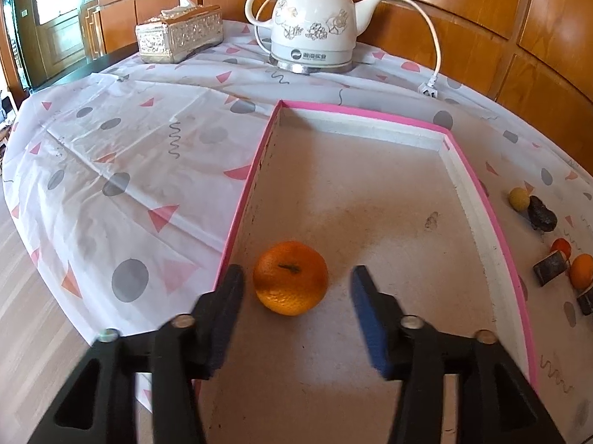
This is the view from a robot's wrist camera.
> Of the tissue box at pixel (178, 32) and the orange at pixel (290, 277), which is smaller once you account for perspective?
The orange.
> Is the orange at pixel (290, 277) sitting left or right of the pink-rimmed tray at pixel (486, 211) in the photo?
Left.
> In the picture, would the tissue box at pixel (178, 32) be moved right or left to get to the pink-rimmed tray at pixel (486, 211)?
Right.
